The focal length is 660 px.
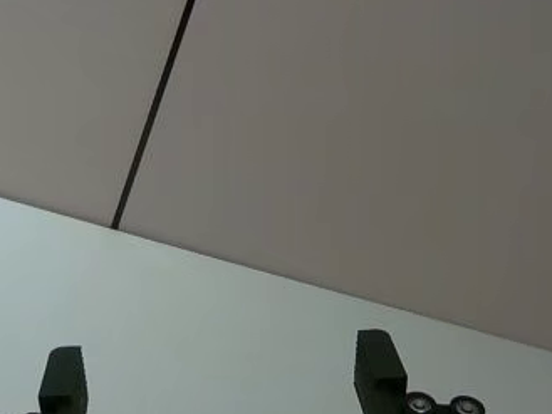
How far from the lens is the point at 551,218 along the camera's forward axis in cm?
41.8

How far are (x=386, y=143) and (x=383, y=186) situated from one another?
0.030m

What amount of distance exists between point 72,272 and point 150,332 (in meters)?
0.055

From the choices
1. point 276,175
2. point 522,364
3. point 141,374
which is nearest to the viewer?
point 141,374

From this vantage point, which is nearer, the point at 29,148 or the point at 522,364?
the point at 29,148

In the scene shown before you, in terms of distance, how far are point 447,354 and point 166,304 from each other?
0.582ft

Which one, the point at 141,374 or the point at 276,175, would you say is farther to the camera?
the point at 276,175

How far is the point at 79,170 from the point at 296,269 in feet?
0.493

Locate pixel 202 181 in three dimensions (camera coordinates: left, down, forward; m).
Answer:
(0.044, -0.015, 0.387)

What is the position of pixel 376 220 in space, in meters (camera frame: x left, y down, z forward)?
(-0.060, 0.008, 0.411)

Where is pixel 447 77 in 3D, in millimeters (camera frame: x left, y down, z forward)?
(-90, -69, 358)

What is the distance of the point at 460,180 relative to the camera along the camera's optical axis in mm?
397

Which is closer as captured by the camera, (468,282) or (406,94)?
(406,94)

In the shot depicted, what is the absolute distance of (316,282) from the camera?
0.437 meters

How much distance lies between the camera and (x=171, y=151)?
37.3 centimetres

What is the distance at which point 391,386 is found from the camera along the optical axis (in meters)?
0.151

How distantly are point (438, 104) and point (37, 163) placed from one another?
0.748 ft

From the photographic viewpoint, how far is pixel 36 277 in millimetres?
336

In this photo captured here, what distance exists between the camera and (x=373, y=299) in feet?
1.471

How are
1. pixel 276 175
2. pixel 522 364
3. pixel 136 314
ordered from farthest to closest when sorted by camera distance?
pixel 522 364 > pixel 276 175 > pixel 136 314

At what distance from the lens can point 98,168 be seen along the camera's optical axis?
0.377m

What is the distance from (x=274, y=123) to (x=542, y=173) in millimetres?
159

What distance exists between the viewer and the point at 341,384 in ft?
1.196
